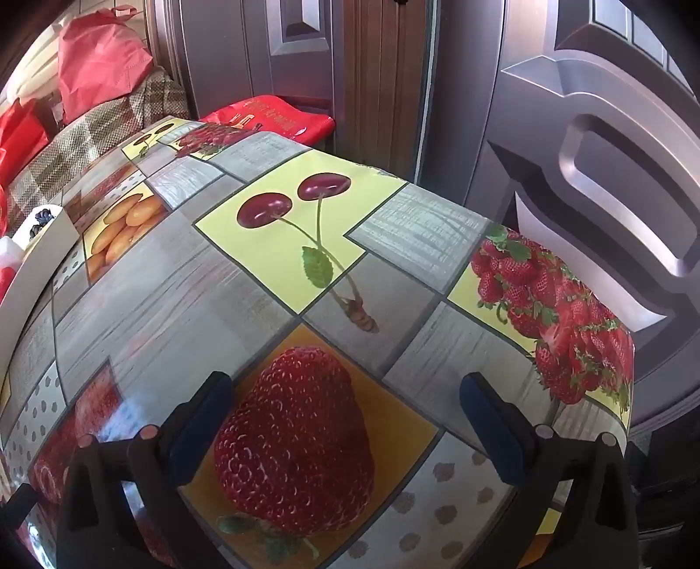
Q: Of the two, the spot at pixel [372, 474] and the spot at pixel [255, 121], which is closest to the camera? Reply in plain English.
A: The spot at pixel [372, 474] is closer.
Q: what depth is the spot at pixel [213, 391] at
Reply in plain English.
A: I'd say 3.4 in.
Q: what's the real distance the spot at pixel [444, 336] to the spot at pixel [264, 276]
Reply in plain English.
A: The distance is about 3.8 in.
